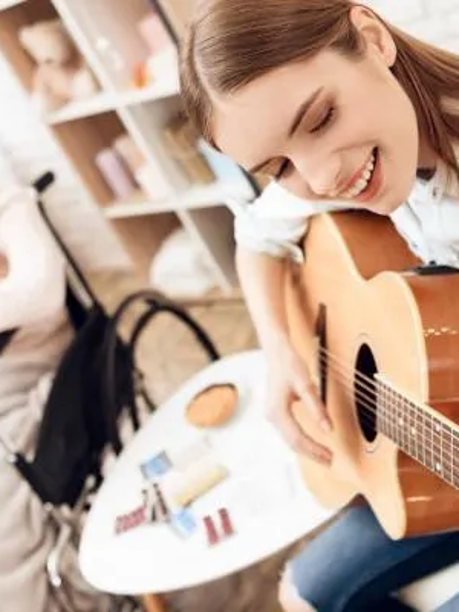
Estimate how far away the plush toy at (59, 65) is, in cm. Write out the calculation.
Edges: (38, 21), (70, 102)
Physical span ≈ 25.1 cm
Span in the image = √((70 − 38)² + (102 − 21)²) = 87 px
Focal length ≈ 780 px
Distance = focal length × physical span ÷ span in the image = 780 × 25.1 ÷ 87 = 225.0 cm
